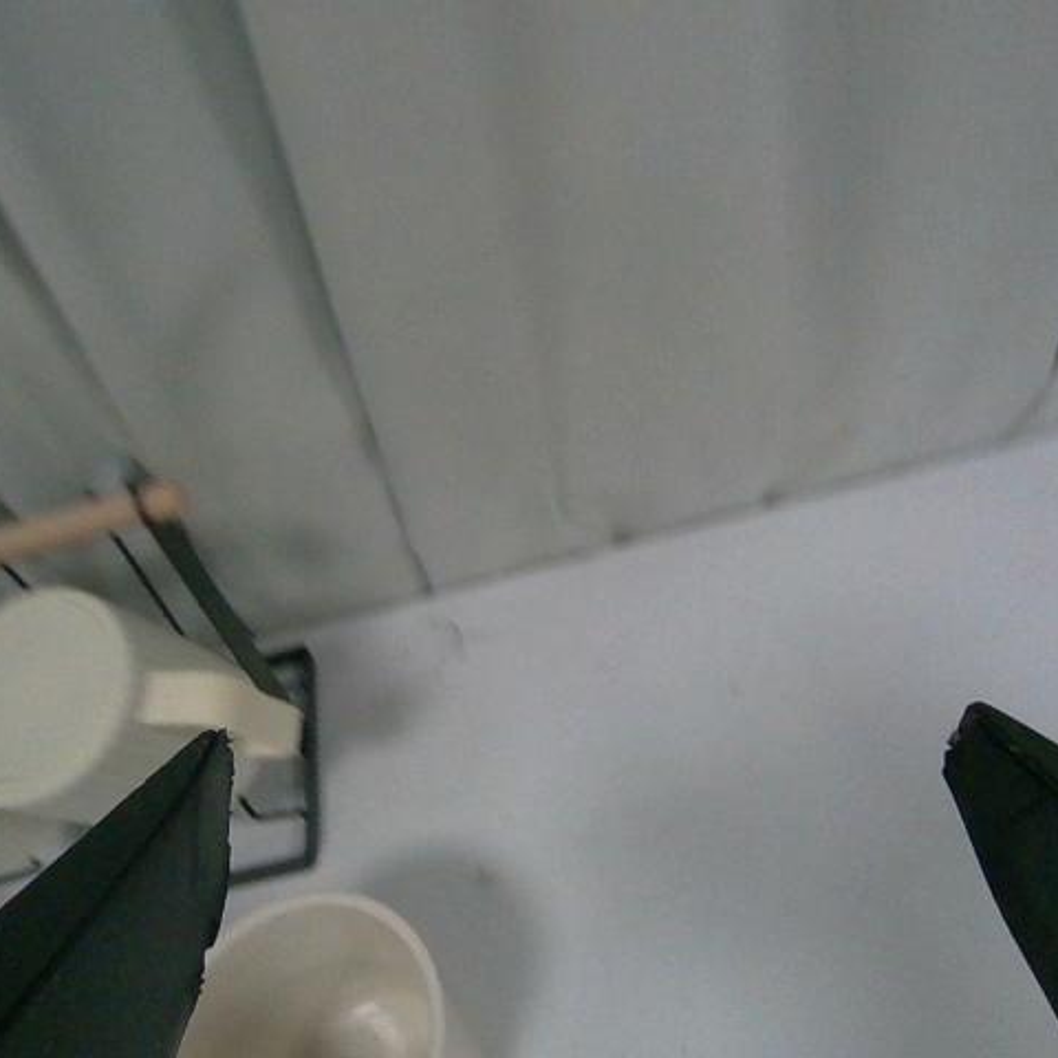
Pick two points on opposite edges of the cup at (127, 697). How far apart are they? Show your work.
Physical span ≈ 7.3 cm
Edge pixels: (72, 822), (159, 626)
Apparent span = √((159 − 72)² + (822 − 626)²) = 214 px
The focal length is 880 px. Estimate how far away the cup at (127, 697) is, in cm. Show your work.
Depth = focal length × physical span ÷ apparent span = 880 × 7.3 ÷ 214 = 30.0 cm
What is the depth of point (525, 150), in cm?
31.1
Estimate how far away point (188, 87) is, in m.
0.285
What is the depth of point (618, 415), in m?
0.405
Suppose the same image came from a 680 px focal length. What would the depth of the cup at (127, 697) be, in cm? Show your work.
Depth = focal length × physical span ÷ apparent span = 680 × 7.3 ÷ 214 = 23.2 cm
